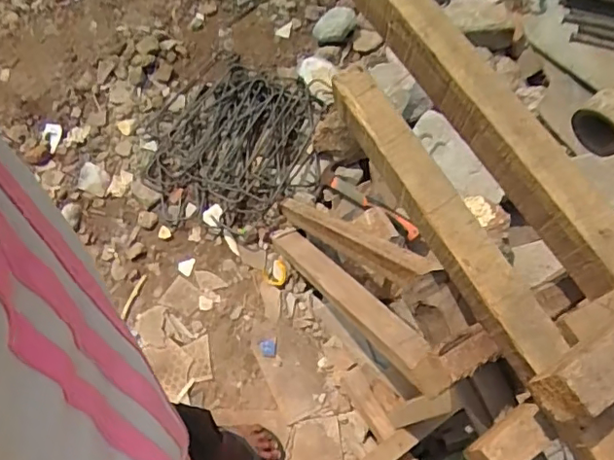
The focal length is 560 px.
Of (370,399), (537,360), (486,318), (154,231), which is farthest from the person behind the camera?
(154,231)

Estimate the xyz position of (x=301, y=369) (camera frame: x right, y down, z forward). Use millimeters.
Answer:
(-14, 332, 1328)

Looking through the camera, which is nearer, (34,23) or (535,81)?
(34,23)

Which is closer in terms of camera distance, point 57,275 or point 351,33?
point 57,275

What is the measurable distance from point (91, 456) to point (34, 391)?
2.14 inches

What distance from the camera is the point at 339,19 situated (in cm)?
154.4

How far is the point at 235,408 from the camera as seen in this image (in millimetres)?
1294

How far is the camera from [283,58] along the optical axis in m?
1.500

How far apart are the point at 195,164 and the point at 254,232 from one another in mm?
222

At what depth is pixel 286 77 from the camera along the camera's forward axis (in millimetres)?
1512

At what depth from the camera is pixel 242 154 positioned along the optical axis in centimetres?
141.2

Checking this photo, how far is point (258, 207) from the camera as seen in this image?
1.376m

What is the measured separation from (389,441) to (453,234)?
847 mm

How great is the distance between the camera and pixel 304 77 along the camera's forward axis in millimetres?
1492

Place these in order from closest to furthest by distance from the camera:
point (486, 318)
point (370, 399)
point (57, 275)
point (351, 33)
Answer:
point (57, 275) → point (486, 318) → point (370, 399) → point (351, 33)

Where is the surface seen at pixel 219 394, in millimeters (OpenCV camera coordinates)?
(-205, 385, 1300)

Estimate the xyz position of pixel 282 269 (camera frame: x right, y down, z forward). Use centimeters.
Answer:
(-6.1, 9.9, 138.3)

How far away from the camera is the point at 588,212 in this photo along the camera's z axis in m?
0.448

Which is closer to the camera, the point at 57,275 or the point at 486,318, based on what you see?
the point at 57,275

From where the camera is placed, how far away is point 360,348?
51.72 inches

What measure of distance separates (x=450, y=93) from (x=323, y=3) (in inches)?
45.45

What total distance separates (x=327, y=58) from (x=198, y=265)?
682mm

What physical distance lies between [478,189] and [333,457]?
0.712 metres
